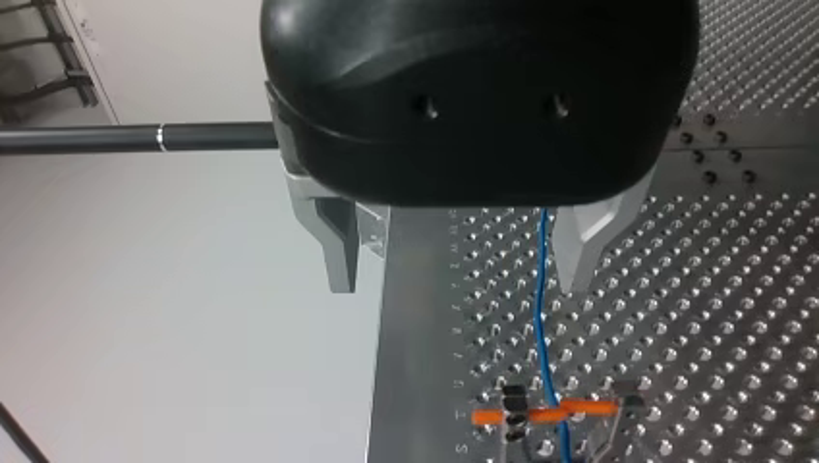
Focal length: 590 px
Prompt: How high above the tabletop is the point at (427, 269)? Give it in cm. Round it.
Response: 0 centimetres.

